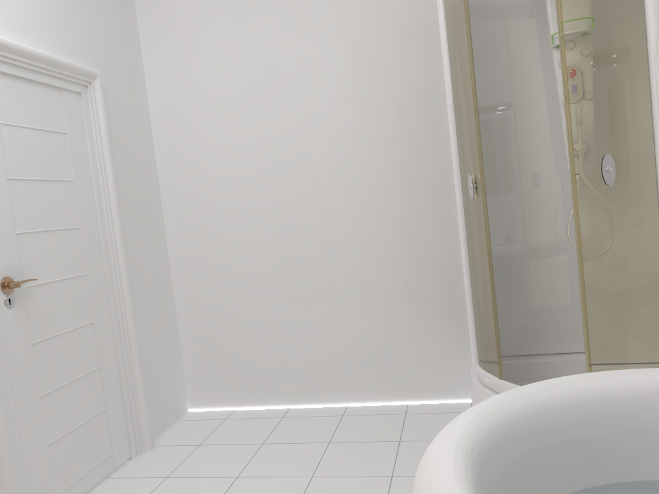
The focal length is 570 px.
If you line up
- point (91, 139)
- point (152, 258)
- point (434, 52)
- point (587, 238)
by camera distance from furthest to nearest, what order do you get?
point (152, 258), point (434, 52), point (91, 139), point (587, 238)

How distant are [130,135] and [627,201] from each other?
2380 millimetres

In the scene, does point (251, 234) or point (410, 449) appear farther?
point (251, 234)

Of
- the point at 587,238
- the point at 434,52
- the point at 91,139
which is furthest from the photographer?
the point at 434,52

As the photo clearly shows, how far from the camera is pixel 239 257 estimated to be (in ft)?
10.5

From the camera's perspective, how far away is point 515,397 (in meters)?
1.22

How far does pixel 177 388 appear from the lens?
10.7 feet

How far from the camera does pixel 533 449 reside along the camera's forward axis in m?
1.18

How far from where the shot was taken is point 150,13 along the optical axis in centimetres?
319

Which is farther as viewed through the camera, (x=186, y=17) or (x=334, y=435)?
(x=186, y=17)

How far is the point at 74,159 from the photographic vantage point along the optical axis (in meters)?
2.55

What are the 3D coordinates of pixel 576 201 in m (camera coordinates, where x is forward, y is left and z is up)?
(2.00, -0.87, 0.16)

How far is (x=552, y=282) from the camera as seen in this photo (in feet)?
9.34

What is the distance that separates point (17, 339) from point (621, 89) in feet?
7.63

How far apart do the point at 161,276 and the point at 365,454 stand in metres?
1.50

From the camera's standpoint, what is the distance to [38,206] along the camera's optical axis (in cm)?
231

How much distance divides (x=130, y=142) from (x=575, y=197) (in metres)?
2.21

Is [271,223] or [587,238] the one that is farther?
[271,223]

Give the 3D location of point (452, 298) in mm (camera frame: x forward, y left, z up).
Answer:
(2984, -641, -271)

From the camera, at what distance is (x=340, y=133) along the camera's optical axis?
3028 millimetres

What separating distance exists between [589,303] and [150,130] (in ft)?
8.02

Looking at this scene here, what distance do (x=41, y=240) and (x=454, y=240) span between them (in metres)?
1.92

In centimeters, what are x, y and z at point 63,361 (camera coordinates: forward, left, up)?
(237, 110, -48)
